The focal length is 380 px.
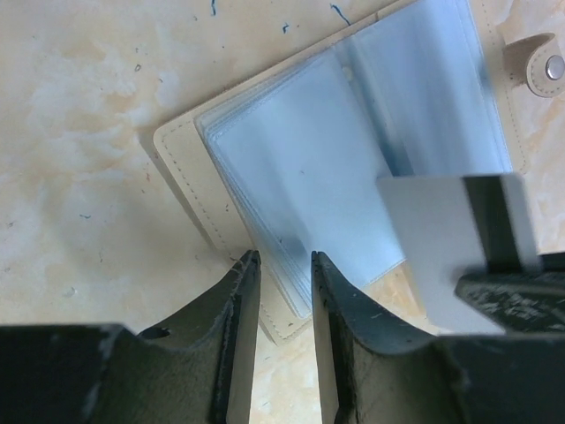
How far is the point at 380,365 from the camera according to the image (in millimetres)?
44

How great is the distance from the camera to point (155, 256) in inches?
5.64

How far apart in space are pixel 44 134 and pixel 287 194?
87mm

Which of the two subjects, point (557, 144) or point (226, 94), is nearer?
point (226, 94)

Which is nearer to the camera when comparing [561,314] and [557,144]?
[561,314]

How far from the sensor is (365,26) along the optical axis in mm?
157

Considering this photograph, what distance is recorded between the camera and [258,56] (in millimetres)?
143

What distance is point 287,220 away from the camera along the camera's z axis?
6.14 inches

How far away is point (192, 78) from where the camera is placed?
0.136 meters

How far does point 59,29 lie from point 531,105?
217 mm

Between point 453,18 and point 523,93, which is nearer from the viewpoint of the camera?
point 453,18

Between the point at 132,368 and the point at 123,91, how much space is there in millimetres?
115

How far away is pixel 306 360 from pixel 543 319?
97 millimetres

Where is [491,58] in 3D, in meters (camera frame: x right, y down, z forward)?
(0.102, -0.075, 0.184)

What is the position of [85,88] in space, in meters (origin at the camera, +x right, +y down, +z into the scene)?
(-0.065, -0.041, 0.125)

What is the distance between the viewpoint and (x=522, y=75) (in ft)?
0.586

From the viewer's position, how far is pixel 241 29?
0.457ft
